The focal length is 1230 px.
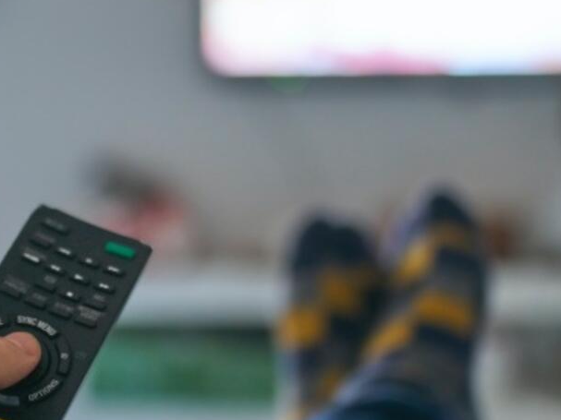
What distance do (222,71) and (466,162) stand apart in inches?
20.8

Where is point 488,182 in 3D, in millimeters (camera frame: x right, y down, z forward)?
(409, -56, 2503)

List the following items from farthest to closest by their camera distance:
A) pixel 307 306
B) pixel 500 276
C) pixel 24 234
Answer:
pixel 500 276 → pixel 307 306 → pixel 24 234

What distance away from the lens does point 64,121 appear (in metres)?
2.46

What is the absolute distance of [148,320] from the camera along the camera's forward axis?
2.18m

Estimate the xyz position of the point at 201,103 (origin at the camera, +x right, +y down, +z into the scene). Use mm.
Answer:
(-160, -214, 2471)

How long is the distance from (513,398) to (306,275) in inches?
24.2

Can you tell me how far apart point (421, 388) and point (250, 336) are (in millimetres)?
1115

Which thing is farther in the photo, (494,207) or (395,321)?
(494,207)

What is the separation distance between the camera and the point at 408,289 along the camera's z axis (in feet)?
5.02

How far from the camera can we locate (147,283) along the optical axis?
218 centimetres

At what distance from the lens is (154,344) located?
7.21 feet

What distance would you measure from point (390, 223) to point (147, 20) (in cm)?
63

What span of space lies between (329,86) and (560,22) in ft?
1.48

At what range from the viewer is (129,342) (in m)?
2.19

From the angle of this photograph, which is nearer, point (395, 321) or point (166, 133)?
point (395, 321)

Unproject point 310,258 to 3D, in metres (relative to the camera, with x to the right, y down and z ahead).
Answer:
(0.04, 0.07, 1.78)

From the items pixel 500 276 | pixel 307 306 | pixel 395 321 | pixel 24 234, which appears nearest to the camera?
pixel 24 234

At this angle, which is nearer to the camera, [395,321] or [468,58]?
[395,321]

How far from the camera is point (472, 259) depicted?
153 centimetres

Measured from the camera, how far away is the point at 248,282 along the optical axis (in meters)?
2.19

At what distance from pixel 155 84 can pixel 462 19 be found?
0.61 meters

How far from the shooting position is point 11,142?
8.05ft
